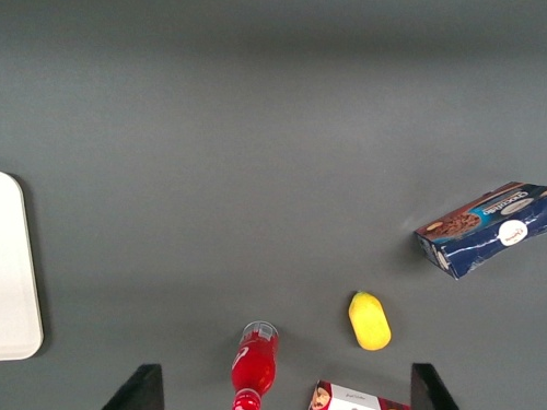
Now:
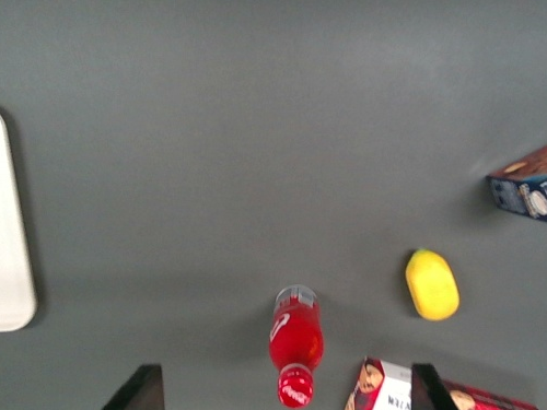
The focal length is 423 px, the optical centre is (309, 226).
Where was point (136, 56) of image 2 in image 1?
[128, 136]
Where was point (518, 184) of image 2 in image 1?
[430, 243]
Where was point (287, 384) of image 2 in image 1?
[239, 404]
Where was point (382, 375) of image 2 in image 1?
[329, 396]
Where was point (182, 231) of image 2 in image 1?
[164, 276]
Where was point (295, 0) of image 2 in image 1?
[256, 93]
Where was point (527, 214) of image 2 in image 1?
[439, 266]
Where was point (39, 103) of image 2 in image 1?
[49, 173]
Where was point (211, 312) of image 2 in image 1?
[189, 342]
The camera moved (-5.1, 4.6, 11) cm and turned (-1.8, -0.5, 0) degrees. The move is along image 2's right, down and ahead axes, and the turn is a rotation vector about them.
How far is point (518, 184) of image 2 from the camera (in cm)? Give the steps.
Match in image 1: (430, 243)
Lens distortion: small
Without the rotation = (430, 243) rotated by (1.8, 0.5, 0) degrees = (434, 230)
Disparity in x = 434 - 518 = -84 px
Pixels from centre = 434 - 309 = 125 px
Depth = (focal length * move right - pixels from centre * move ahead) / disparity = (423 * (-5.1) - 125 * 11) / (-84) = (-2157.3 - 1375) / (-84) = -3532.3 / (-84) = 42.1 cm
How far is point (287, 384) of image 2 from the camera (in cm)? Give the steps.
Match in image 1: (239, 404)
Lens distortion: small
Without the rotation = (239, 404) rotated by (1.8, 0.5, 0) degrees = (244, 388)
Disparity in x = 244 - 287 = -43 px
Pixels from centre = 244 - 309 = -65 px
Depth = (focal length * move right - pixels from centre * move ahead) / disparity = (423 * (-5.1) - (-65) * 11) / (-43) = (-2157.3 - (-715)) / (-43) = -1442.3 / (-43) = 33.5 cm
